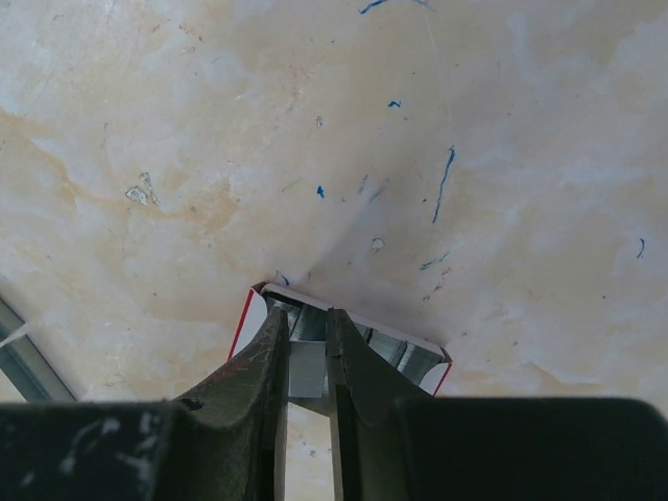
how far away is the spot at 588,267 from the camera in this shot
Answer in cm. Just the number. 14.8
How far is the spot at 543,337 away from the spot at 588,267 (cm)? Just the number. 2.8
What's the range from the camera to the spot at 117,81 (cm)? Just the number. 14.2
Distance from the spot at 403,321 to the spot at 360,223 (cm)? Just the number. 3.9
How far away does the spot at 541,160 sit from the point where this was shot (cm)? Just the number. 13.8
